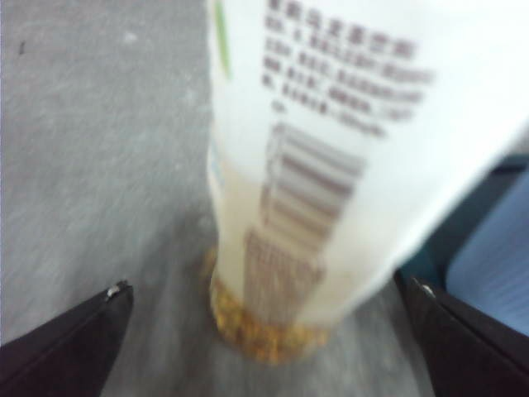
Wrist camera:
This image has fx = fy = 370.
From the end effector fingertips to the bottle at x=323, y=165 it is 6 cm.
